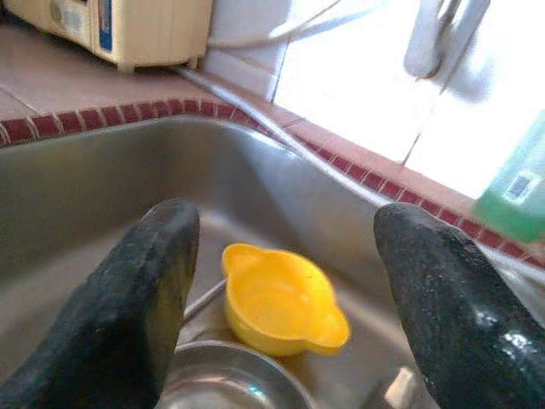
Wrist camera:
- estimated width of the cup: 4.5 inches
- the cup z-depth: 14.1 inches
